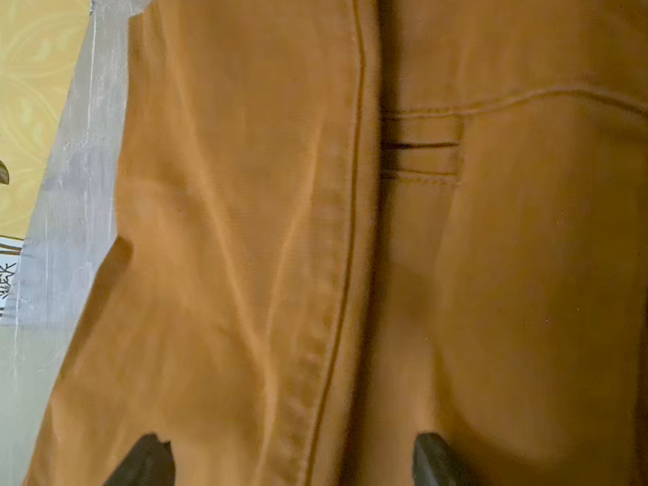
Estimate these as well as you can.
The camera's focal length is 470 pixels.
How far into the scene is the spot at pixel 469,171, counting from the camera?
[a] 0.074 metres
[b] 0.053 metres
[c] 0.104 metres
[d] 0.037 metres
[c]

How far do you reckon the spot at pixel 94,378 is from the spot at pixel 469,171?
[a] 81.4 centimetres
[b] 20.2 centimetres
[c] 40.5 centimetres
[b]

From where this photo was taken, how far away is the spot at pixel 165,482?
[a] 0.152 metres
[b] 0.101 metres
[b]

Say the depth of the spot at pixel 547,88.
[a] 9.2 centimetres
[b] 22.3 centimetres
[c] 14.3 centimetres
[a]

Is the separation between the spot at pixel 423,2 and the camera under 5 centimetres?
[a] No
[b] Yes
[a]

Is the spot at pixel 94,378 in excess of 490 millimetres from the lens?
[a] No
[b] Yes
[a]

